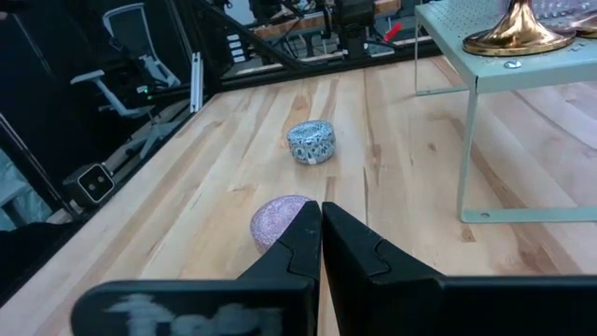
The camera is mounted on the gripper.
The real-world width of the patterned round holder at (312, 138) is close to 5.7 cm.
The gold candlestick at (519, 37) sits 20.3 cm from the camera.
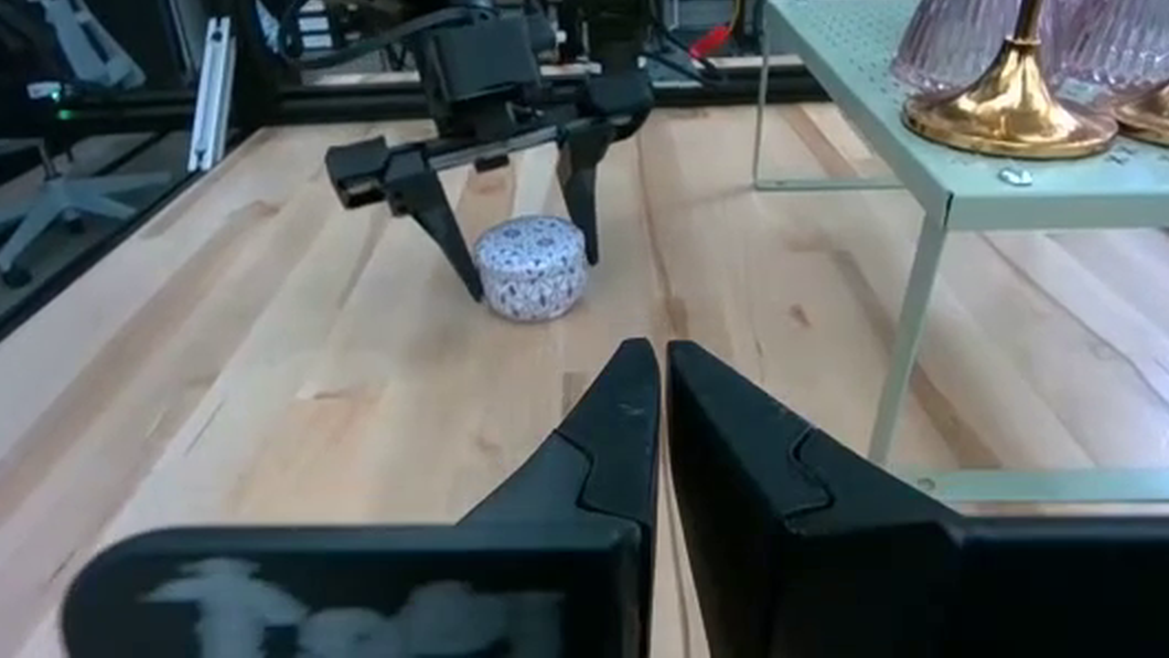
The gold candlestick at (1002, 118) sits 23.1 cm from the camera.
